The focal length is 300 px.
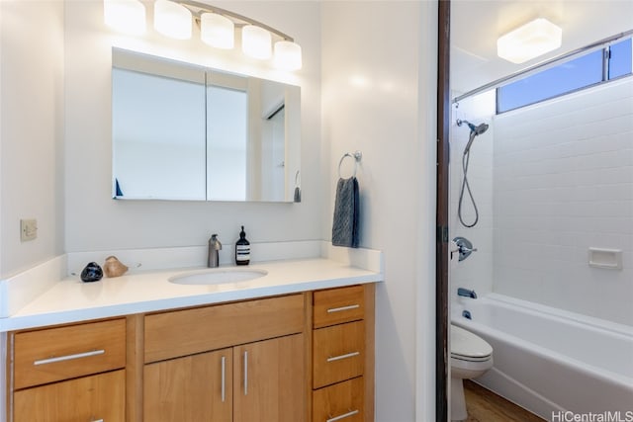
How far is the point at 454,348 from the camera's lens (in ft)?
4.28

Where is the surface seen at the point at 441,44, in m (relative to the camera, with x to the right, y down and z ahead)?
(0.54, -0.71, 1.30)

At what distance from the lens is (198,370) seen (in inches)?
43.5

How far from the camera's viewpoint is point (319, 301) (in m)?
1.36

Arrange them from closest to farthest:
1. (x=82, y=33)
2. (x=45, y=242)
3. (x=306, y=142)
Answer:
(x=45, y=242), (x=82, y=33), (x=306, y=142)

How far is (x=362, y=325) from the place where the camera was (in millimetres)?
1471

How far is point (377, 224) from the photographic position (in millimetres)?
1523

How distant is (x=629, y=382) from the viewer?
108 cm

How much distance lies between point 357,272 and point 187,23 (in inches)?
60.5

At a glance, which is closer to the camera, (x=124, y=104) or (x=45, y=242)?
(x=45, y=242)

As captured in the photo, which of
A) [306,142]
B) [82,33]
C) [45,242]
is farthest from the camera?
[306,142]

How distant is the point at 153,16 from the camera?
1.53 m

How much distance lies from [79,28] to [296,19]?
117 cm

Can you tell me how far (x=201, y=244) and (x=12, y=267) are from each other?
0.78 metres

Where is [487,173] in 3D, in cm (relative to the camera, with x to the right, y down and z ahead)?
(76, -17, 135)

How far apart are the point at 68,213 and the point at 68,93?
544 mm

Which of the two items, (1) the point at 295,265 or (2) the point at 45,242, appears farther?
(1) the point at 295,265

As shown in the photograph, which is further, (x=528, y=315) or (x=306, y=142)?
(x=306, y=142)

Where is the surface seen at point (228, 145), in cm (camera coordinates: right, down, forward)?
(-50, -37, 172)

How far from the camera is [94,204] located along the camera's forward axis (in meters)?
1.42

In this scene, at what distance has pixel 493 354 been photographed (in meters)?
1.29

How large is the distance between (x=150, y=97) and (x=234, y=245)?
88 cm

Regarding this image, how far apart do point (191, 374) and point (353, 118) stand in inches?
56.1
